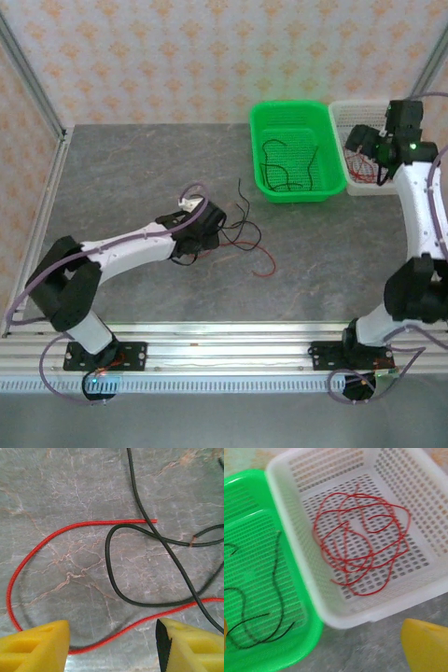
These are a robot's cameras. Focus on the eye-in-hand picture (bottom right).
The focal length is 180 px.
how far sideways is the white basket at [424, 489] from the tool tip
Use mm. Return JSON. Use signs: + is right. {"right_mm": 192}
How far does the hand need to go straight ahead to be even with the white basket at [424, 489] (mm)? Return JSON. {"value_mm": 268}
